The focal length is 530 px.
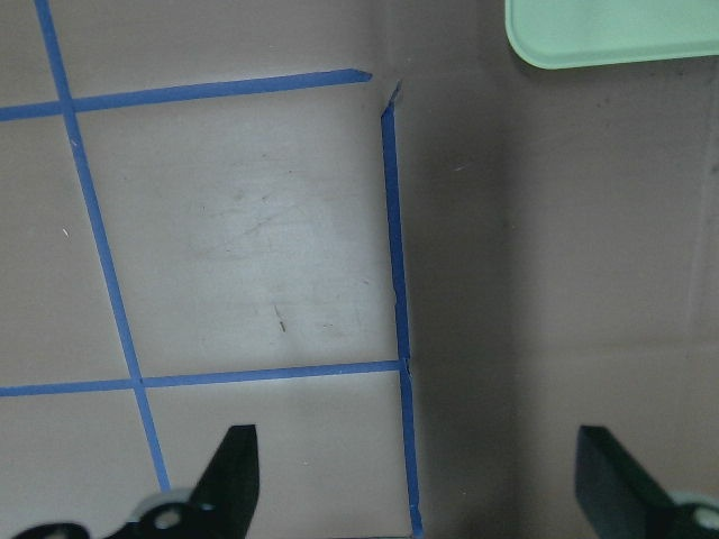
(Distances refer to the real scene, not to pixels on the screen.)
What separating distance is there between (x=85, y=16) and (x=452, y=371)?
0.392m

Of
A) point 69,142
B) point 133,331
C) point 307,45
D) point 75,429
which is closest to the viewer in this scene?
point 307,45

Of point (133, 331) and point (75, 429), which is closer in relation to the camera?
point (133, 331)

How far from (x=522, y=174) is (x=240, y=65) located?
0.735 ft

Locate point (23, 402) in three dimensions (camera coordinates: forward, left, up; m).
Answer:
(0.476, 0.316, -0.122)

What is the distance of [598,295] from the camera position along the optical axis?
43.1cm

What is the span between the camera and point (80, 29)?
0.373 metres

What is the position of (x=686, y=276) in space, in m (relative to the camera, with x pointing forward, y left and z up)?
(0.425, -0.258, -0.006)

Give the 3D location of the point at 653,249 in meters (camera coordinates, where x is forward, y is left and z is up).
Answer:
(0.418, -0.226, 0.015)

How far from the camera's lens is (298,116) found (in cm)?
39.0

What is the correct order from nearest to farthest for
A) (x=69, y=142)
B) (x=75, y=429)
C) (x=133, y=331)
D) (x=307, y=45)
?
(x=307, y=45), (x=69, y=142), (x=133, y=331), (x=75, y=429)

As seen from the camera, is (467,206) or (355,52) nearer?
(355,52)

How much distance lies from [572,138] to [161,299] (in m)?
0.351

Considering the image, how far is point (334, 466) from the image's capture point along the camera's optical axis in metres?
0.490

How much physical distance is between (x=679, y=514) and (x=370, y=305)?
34.7cm

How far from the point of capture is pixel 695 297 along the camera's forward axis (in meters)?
0.430

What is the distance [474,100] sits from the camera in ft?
1.260

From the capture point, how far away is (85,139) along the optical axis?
0.399m

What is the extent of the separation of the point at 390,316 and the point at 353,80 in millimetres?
188

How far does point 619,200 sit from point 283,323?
11.28 inches

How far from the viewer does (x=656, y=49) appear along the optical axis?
368 mm

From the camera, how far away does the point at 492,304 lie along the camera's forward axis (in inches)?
17.13

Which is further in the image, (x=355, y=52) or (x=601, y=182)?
(x=601, y=182)
